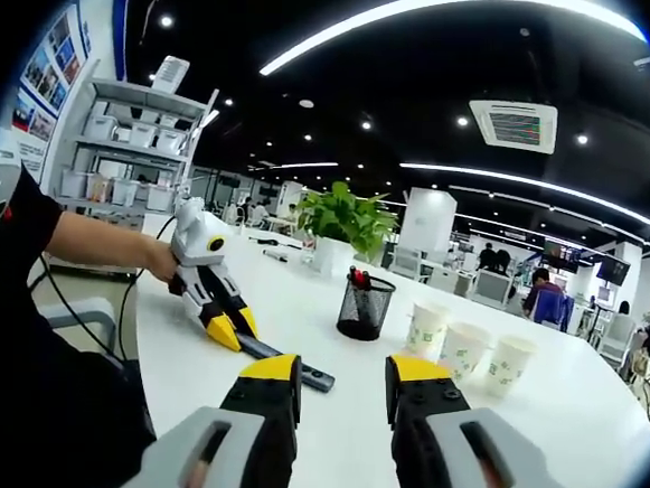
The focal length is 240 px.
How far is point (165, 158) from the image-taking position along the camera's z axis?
1.77 m

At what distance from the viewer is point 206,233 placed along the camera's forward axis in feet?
0.87

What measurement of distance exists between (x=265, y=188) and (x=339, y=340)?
17.526ft

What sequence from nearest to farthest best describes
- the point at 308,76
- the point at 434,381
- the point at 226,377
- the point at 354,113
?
the point at 434,381
the point at 226,377
the point at 308,76
the point at 354,113

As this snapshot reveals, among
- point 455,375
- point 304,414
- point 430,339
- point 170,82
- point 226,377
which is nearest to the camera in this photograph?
point 304,414

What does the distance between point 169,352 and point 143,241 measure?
16.7 cm

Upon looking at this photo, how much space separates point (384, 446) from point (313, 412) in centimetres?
7.6

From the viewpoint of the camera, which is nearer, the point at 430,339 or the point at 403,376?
the point at 403,376

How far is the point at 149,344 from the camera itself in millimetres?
198

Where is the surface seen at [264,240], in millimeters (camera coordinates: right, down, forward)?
(-337, -23, 1288)

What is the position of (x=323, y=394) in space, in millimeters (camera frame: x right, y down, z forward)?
(-3, 162, 217)

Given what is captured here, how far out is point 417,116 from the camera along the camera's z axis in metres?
2.83

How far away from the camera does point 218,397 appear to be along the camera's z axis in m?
0.17

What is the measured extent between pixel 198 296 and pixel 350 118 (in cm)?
388.7

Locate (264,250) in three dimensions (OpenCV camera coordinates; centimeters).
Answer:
(-26.0, 2.6, 99.3)

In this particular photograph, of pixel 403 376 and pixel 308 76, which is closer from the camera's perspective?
pixel 403 376

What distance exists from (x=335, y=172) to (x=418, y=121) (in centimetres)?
243.0

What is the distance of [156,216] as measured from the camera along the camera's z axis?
3.909 feet

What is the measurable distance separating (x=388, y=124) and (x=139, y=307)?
3.87 metres

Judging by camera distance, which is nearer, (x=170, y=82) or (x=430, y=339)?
(x=430, y=339)

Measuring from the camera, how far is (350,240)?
80.3 cm

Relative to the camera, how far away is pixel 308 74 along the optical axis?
249.3 cm

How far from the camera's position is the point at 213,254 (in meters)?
0.29
